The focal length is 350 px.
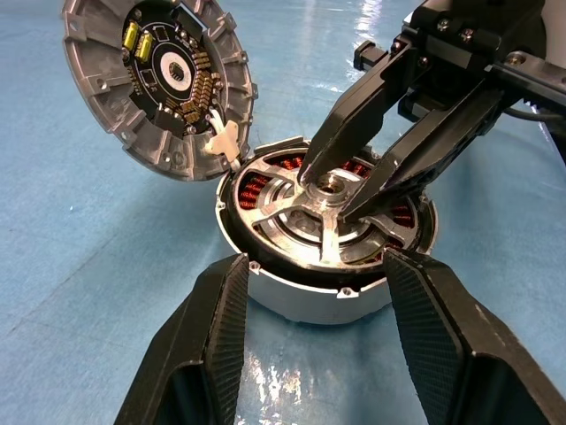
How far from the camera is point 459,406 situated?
6.6 cm

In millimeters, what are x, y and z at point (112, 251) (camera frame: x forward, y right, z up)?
(166, -82, -17)

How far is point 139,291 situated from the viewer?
0.502 ft

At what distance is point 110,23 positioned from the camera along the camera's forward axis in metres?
0.117

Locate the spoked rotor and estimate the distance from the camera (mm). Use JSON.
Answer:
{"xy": [330, 243], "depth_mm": 127}

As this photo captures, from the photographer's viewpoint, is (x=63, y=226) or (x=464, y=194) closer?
(x=63, y=226)

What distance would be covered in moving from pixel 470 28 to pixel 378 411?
142 mm

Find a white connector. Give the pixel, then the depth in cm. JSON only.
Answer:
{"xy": [225, 142], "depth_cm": 14.9}

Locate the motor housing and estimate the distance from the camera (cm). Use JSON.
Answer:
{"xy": [309, 301], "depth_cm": 12.1}

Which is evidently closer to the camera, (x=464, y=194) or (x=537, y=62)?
(x=537, y=62)

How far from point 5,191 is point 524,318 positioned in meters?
0.272

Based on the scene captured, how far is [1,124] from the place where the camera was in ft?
0.758

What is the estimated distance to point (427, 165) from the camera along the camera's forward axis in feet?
0.396

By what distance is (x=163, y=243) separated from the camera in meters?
0.171

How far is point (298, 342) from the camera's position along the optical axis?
14.2cm

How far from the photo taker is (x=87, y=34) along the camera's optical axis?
10.9 cm

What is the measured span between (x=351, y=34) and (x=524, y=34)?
0.288m

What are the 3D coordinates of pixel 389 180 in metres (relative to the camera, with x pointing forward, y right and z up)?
(0.121, 0.037, 0.012)

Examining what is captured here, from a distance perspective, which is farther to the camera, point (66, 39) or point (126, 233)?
point (126, 233)
